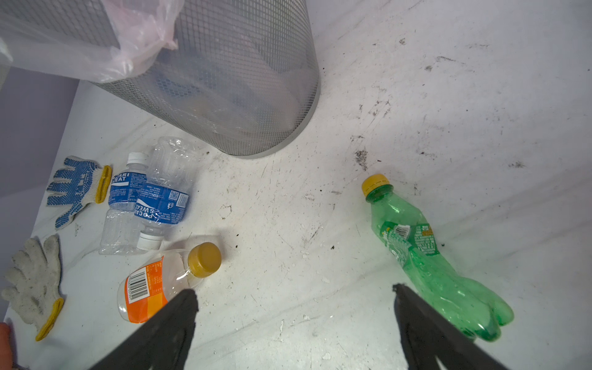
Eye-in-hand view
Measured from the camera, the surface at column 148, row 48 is 0.11 meters away.
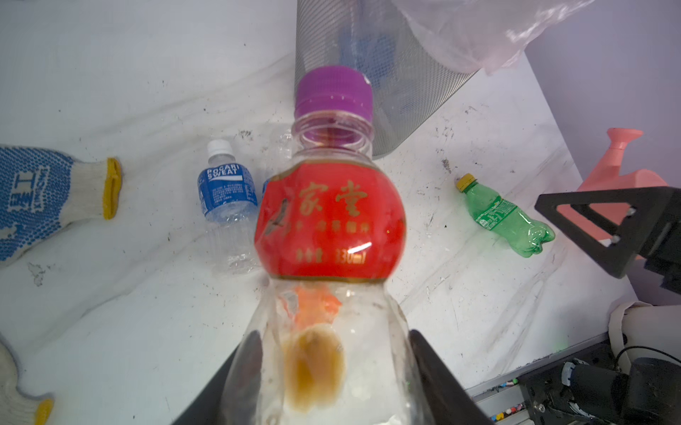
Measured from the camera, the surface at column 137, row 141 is 0.33 meters away.
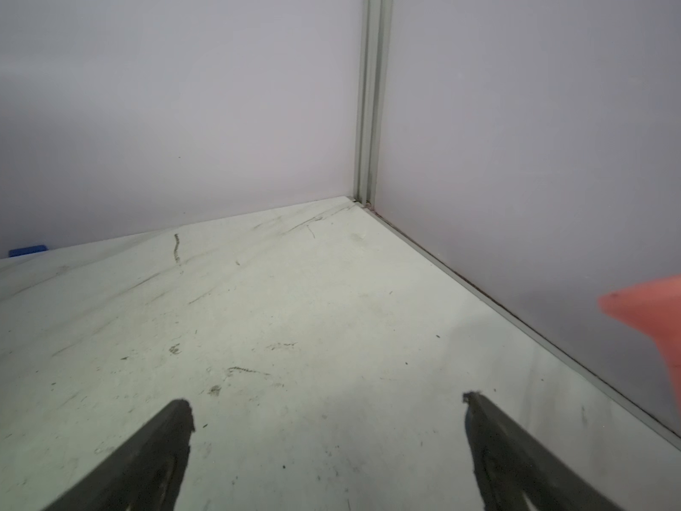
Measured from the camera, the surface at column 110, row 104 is 0.33 meters away.
